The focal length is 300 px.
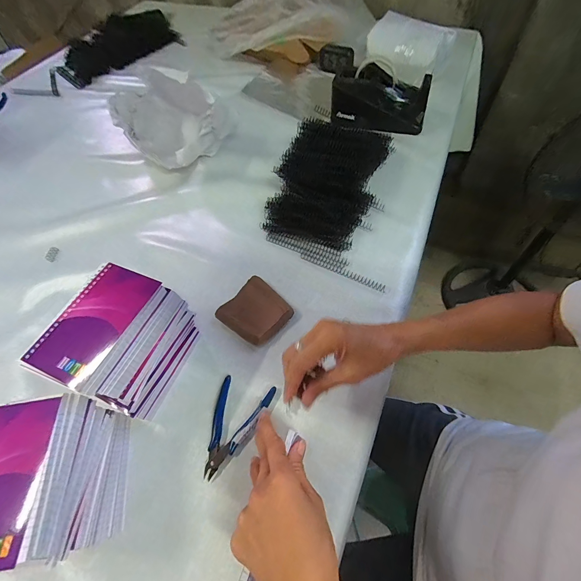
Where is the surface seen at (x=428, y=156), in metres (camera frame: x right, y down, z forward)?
(0.291, -0.279, 0.644)

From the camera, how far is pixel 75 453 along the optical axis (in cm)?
29.1

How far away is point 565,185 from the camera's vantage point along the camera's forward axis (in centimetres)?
79.0

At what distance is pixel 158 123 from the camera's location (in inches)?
28.23

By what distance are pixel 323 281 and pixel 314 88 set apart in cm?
63.3

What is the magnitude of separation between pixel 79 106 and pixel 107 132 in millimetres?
180

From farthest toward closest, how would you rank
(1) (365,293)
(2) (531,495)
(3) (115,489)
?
1. (1) (365,293)
2. (3) (115,489)
3. (2) (531,495)

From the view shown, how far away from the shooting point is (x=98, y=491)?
0.32 metres

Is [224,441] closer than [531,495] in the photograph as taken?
No

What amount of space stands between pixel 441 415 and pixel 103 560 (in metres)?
0.51

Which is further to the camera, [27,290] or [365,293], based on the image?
[27,290]

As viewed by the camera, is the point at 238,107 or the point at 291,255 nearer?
the point at 291,255

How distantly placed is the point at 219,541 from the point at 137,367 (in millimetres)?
206

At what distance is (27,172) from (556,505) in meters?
1.09

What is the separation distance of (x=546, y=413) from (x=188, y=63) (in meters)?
1.66

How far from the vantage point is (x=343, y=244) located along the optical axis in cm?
51.8

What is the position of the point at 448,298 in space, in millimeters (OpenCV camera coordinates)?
(711, 40, 1340)

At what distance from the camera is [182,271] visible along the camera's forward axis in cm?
54.3

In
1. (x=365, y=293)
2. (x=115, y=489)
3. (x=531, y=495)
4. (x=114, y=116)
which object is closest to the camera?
(x=531, y=495)

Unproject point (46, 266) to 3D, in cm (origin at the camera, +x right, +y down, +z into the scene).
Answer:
(-43.2, -4.1, 55.6)

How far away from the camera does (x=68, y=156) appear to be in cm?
77.7

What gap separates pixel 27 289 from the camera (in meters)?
0.54

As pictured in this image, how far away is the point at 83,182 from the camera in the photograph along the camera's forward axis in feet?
2.32
